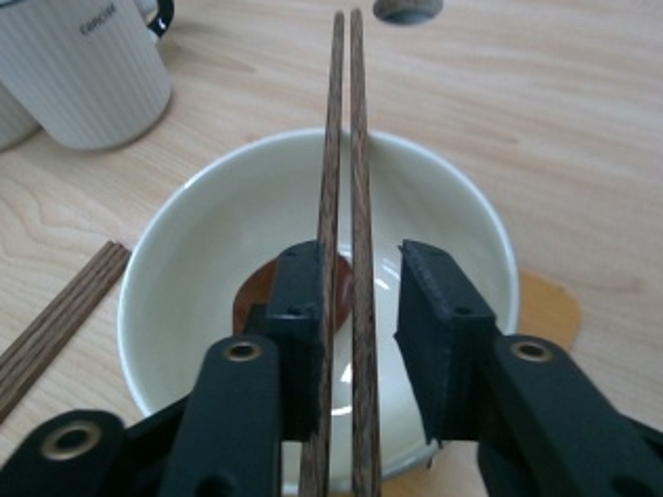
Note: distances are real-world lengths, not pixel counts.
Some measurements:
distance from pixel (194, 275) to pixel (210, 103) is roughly 165 mm
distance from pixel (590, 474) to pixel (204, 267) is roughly 148 mm
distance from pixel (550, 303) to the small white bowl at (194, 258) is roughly 145 mm
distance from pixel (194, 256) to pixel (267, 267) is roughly 31 mm
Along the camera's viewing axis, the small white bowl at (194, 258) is 170 mm out.
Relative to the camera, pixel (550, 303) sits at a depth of 191 mm.
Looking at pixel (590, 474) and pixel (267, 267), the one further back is pixel (267, 267).
